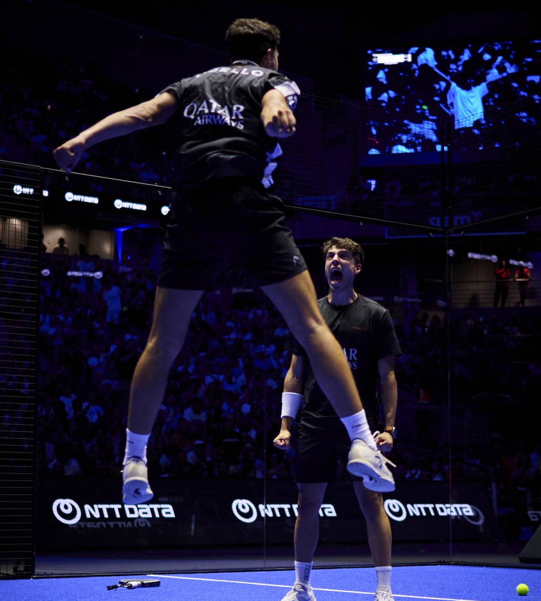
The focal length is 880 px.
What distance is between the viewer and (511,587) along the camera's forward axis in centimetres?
557

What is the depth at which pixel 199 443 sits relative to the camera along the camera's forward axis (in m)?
11.5

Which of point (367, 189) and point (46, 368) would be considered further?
point (46, 368)

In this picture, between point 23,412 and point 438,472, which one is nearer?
point 23,412

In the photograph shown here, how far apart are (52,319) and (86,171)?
3133 millimetres

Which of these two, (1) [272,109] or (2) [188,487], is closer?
(1) [272,109]

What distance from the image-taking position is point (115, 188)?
15.6 meters

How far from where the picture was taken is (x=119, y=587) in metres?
5.51

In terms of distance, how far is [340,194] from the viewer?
26.5ft

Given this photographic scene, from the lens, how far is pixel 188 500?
8697 mm

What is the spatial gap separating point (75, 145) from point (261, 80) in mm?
717

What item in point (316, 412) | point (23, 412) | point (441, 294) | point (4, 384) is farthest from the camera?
point (4, 384)

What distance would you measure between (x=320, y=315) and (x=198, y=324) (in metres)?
10.6

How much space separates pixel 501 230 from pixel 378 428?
21.6 ft

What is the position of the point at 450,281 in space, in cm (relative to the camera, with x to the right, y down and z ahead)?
(178, -19, 868)

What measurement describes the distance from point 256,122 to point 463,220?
6465 millimetres

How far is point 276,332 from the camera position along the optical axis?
36.5 feet

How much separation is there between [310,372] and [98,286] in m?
9.51

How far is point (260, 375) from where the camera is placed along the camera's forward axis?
12.5 m

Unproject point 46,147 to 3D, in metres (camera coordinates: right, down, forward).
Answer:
(-4.01, -2.73, 15.70)

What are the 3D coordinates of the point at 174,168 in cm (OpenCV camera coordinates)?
(-36, -50, 330)

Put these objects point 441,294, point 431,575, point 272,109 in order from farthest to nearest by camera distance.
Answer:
point 441,294
point 431,575
point 272,109

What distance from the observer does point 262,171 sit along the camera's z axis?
3188 mm
